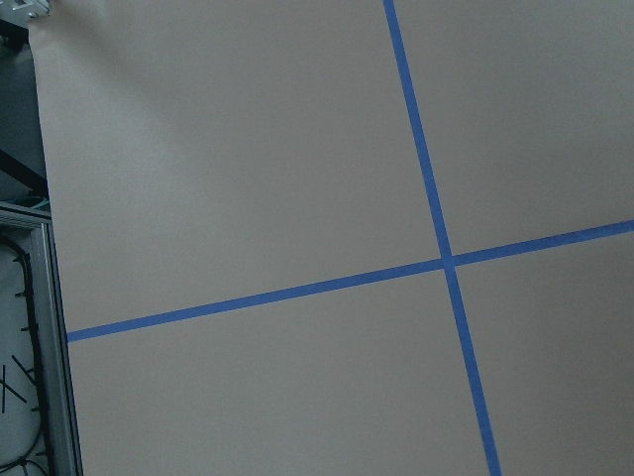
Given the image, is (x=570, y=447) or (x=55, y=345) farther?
(x=55, y=345)

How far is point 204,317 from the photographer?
1.513ft

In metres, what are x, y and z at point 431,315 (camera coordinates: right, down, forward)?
(0.105, 0.069, 0.426)

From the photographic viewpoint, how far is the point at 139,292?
474 millimetres

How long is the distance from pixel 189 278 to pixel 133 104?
199 millimetres

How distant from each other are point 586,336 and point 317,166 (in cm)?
28.9

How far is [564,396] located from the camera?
0.402 meters

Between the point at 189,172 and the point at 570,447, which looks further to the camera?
the point at 189,172

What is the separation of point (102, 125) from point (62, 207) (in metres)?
0.099

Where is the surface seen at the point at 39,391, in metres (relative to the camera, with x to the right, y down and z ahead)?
(-0.754, 0.408, 1.244)

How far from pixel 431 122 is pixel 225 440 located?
0.366 m

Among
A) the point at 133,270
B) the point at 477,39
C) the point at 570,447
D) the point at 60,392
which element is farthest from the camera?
the point at 60,392

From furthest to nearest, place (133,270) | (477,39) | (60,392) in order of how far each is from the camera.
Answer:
(60,392) → (133,270) → (477,39)

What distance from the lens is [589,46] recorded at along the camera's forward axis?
1.397ft

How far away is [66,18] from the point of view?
520 mm

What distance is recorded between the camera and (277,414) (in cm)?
44.0

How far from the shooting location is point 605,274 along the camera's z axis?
15.96 inches

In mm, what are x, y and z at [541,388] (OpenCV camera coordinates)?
(197, 130, 405)

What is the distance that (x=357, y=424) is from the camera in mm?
428

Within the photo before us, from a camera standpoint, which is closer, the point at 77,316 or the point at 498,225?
the point at 498,225

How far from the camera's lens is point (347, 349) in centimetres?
43.6

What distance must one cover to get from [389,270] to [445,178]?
0.101 metres

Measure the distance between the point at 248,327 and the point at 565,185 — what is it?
0.324m
